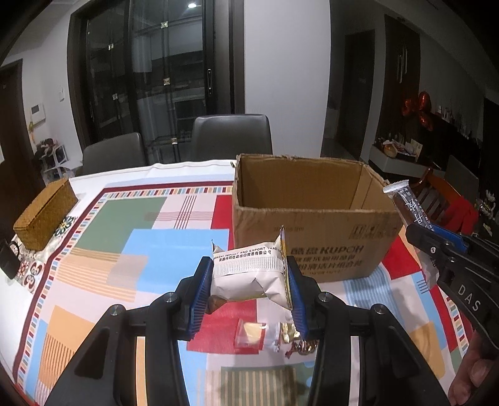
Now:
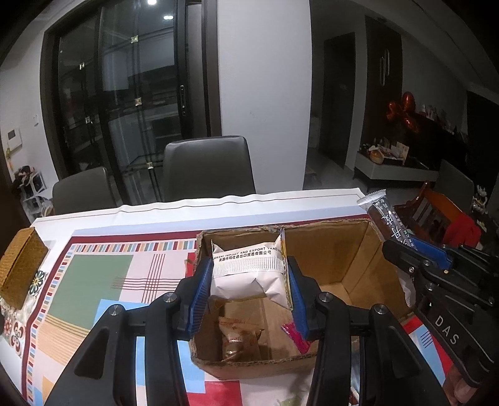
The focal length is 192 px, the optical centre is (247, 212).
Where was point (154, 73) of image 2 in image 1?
[182, 57]
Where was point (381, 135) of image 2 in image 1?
[396, 131]
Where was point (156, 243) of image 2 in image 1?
[188, 188]
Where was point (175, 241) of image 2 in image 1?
[205, 187]
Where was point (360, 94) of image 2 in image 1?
[378, 89]
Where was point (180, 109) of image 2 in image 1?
[206, 90]
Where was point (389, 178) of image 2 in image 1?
[401, 173]
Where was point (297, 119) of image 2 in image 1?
[314, 106]
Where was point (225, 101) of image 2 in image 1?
[249, 86]
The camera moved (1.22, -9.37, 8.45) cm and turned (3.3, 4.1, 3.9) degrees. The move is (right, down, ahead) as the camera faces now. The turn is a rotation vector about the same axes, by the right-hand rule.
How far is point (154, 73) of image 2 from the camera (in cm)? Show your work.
Same point in image 1: (182, 57)
Lens distortion: too large to triangulate
Depth ≈ 91.4 cm
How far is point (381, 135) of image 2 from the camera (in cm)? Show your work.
Same point in image 1: (396, 131)
Lens distortion: too large to triangulate
Depth ≈ 188.9 cm
